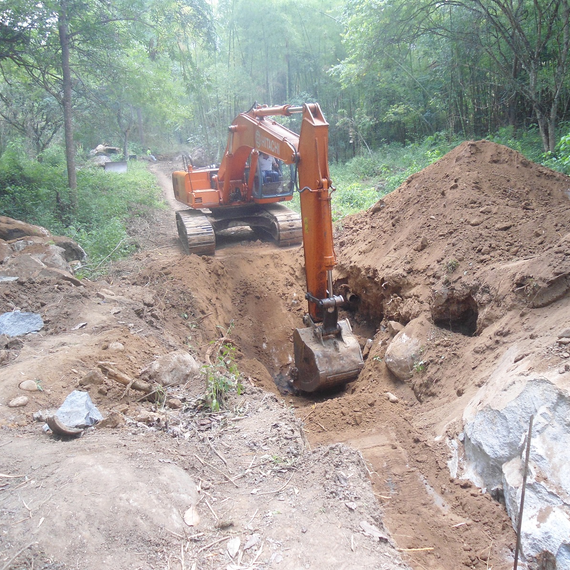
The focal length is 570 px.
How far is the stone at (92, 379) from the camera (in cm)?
470.0
